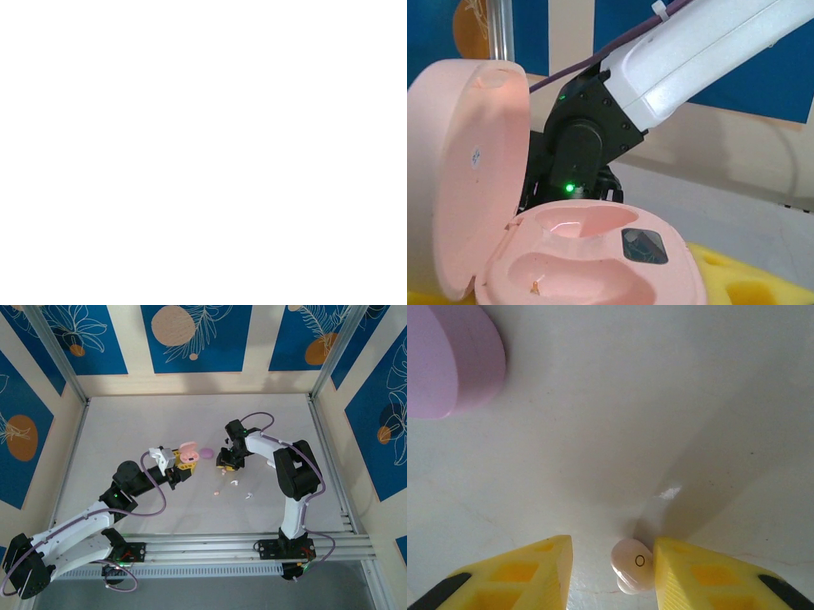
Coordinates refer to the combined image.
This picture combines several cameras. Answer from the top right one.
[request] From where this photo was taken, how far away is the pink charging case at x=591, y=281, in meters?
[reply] It's roughly 0.070 meters from the lens.
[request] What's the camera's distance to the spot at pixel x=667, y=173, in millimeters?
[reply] Somewhere near 823 millimeters.
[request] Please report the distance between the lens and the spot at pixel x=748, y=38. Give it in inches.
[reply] Somewhere near 9.7 inches.
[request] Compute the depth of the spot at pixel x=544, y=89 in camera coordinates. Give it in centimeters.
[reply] Approximately 87.3 centimeters.
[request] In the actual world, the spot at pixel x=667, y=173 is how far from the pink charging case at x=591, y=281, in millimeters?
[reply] Somewhere around 764 millimeters.
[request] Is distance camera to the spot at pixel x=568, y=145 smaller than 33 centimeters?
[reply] yep
